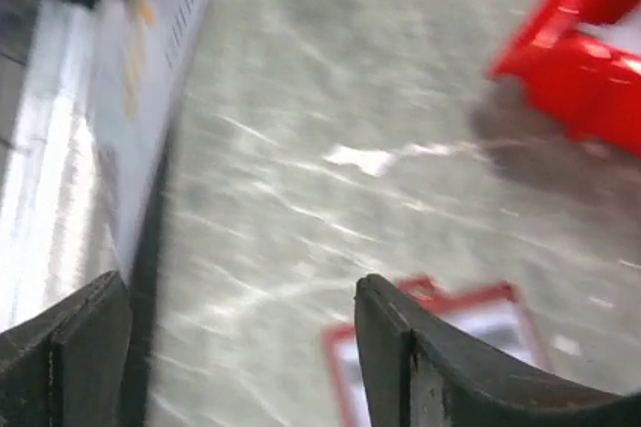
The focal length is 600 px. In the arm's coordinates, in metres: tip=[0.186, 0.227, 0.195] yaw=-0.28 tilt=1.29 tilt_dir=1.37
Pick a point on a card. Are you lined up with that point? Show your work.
Card: pixel (157, 52)
Going straight down, the gripper lands at: (349, 377)
Offset right in the picture ~ 0.002 m
Offset up in the picture ~ 0.020 m
Picture right, in the arm's axes = (cos(yaw), sin(yaw)) = (cos(-0.28), sin(-0.28)) = (0.961, -0.276)
Picture up, in the arm's axes = (-sin(yaw), cos(yaw)) = (0.276, 0.961)
Move = offset right * picture right + offset up * picture up = 0.002 * (0.961, -0.276) + 0.020 * (0.276, 0.961) = (0.007, 0.019) m
New position = tip + move = (0.186, 0.227) + (0.007, 0.019) = (0.193, 0.246) m
Length of the move = sqrt(0.007**2 + 0.019**2) = 0.02025 m
Lined up (within 0.02 m)? 0.02025 >= 0.02, so no
